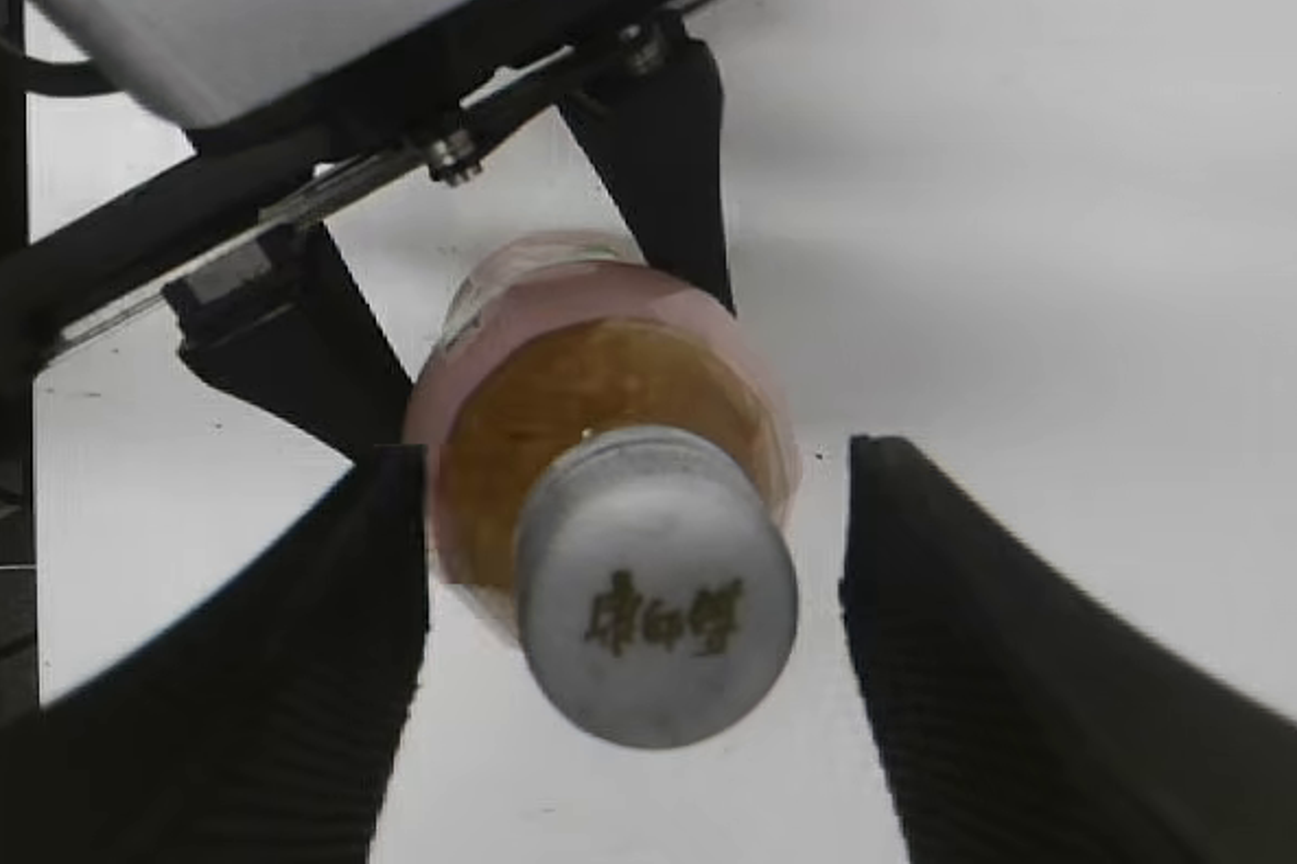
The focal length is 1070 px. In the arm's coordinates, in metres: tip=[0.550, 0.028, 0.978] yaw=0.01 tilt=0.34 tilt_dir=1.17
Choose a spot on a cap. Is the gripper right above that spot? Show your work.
Cap: at (655, 585)
Spot straight below the gripper: (644, 523)
Error right in the image ≈ 0.000 m
Error up in the image ≈ -0.005 m
Image right, in the arm's axes = (cos(yaw), sin(yaw)) = (cos(0.01), sin(0.01)) = (1.000, 0.010)
Image up, in the arm's axes = (-sin(yaw), cos(yaw)) = (-0.010, 1.000)
Move = error right * image right + error up * image up = 0.000 * (1.000, 0.010) + (-0.005) * (-0.010, 1.000) = (0.000, -0.005) m
Target = tip + move = (0.550, 0.028) + (0.000, -0.005) = (0.550, 0.023) m
Length of the move = sqrt(0.000^2 + (-0.005)^2) = 0.005 m
Lined up (within 0.02 m)? 0.005 < 0.02, so yes
